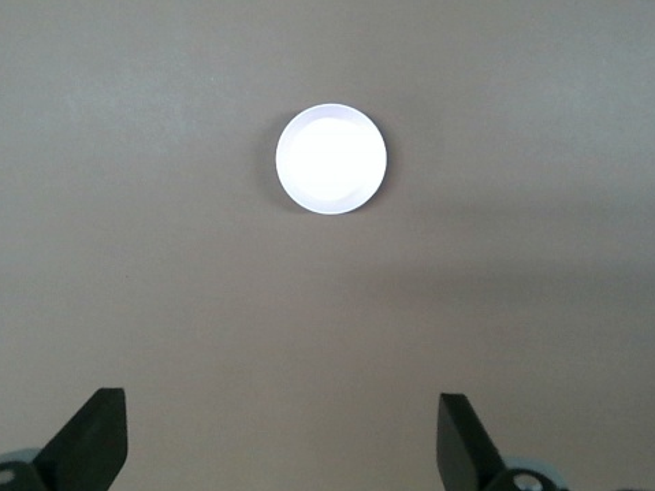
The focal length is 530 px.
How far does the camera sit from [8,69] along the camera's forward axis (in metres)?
0.594

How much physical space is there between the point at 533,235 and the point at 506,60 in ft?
0.676

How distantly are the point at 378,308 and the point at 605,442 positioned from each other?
0.334 meters

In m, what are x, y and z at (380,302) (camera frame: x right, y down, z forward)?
(0.064, 0.069, 0.646)

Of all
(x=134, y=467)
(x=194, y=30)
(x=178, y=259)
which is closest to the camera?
(x=194, y=30)

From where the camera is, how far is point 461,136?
2.010 ft

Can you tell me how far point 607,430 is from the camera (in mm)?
673

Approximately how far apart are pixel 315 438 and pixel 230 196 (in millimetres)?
321

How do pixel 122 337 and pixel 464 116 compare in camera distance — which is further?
pixel 122 337

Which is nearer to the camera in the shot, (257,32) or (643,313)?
(257,32)

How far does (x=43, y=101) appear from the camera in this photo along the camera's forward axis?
0.601m

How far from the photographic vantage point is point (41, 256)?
0.633m

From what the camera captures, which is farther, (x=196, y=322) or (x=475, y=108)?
(x=196, y=322)

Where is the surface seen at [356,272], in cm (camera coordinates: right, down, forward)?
(3.4, 3.2, 64.0)

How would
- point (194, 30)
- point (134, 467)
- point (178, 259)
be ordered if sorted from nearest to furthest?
point (194, 30) → point (178, 259) → point (134, 467)

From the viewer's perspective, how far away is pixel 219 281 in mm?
641

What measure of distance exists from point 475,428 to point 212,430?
1.973 ft

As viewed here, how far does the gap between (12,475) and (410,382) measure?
0.591 meters

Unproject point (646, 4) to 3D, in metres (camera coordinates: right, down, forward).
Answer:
(0.358, -0.271, 0.588)

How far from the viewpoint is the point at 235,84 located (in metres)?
0.601

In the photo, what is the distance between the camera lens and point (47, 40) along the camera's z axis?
23.19 inches

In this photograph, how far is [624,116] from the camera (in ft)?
1.999

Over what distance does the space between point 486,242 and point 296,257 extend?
22.7cm
